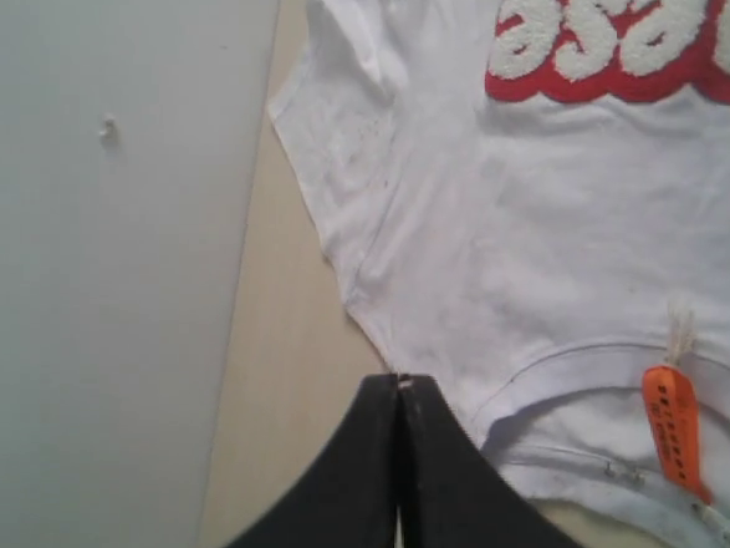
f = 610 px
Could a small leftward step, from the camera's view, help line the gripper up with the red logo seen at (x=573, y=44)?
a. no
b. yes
a. no
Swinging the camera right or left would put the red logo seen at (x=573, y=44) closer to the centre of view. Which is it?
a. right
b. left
a. right
